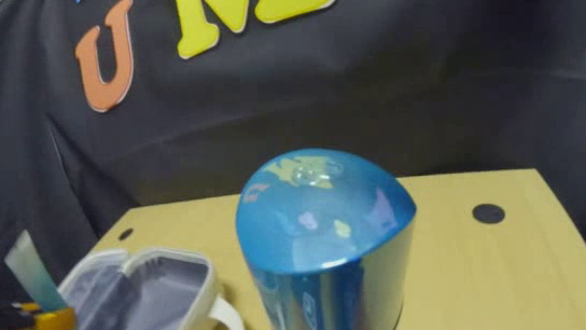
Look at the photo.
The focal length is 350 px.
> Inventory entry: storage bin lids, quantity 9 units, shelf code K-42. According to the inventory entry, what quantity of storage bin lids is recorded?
The recorded quantity of storage bin lids is 9 units.
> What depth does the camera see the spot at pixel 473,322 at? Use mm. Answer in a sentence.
It's roughly 318 millimetres from the lens.
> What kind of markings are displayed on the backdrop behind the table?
Large colourful letters
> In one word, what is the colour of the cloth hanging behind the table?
Black
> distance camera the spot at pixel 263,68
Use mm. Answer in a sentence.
I'd estimate 684 millimetres.
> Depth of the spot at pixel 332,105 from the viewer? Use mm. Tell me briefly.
677 millimetres or so.
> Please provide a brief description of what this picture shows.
A shiny blue, rounded-top object stands on a light wooden table beside a white-rimmed container, in front of a black cloth bearing colourful letters.
